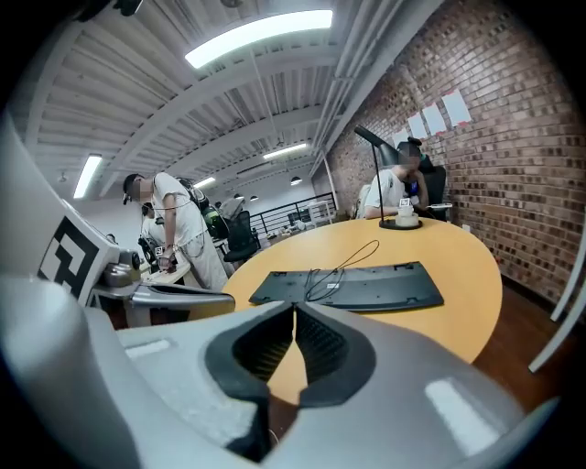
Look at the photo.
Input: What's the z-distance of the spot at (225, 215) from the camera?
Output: I'd say 214 cm.
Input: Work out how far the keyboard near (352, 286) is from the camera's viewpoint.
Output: Estimated at 29 cm.
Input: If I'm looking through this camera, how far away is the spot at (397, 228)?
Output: Maybe 54 cm.
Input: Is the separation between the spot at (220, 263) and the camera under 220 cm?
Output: Yes
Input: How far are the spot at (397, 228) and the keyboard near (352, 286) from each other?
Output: Around 44 cm.
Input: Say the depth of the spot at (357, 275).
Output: 31 cm.
